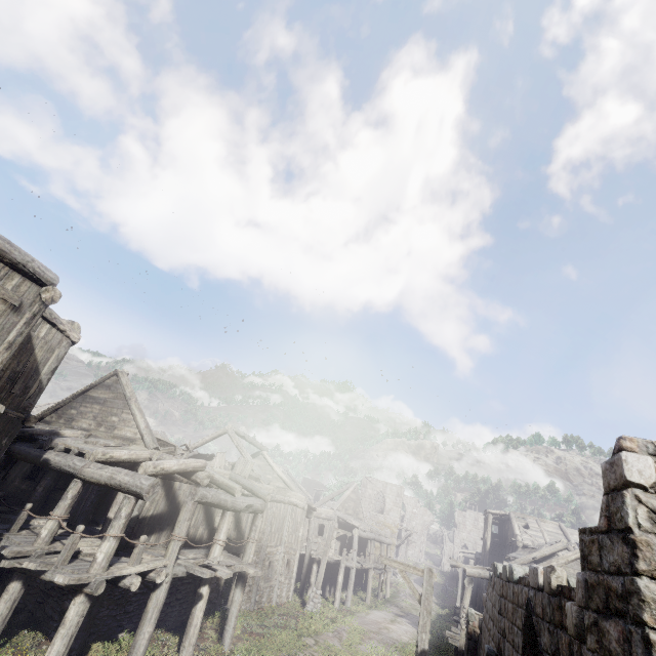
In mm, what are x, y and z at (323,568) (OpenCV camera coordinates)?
(-293, 15252, 20812)

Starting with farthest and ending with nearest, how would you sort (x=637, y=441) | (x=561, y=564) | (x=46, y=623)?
(x=561, y=564) > (x=46, y=623) > (x=637, y=441)

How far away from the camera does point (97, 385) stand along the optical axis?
15.9 meters

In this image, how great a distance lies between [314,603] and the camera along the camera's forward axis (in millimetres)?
19812

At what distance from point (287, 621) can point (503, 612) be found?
13173mm

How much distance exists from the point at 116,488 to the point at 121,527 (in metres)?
1.14

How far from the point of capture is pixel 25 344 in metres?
9.23

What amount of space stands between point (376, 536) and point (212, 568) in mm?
25079

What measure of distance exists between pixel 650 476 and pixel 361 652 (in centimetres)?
1840

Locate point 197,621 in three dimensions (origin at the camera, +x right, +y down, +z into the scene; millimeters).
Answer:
(-4361, 9799, 10945)

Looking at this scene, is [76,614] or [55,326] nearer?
[76,614]

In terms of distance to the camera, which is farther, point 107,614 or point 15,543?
point 107,614

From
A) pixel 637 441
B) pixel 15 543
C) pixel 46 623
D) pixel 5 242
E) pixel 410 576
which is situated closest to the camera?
pixel 637 441

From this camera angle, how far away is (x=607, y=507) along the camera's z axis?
3484 mm

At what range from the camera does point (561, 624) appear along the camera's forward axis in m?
5.04

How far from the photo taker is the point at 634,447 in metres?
3.34

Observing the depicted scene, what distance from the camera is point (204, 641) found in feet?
40.7

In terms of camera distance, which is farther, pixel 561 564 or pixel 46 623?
pixel 561 564

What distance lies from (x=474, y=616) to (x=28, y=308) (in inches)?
722

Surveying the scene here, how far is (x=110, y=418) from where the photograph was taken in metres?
14.4

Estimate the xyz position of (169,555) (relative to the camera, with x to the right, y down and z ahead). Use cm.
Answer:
(-489, 701, 1013)

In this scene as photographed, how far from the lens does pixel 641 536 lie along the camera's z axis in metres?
2.99

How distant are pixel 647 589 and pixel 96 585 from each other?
10.5 meters
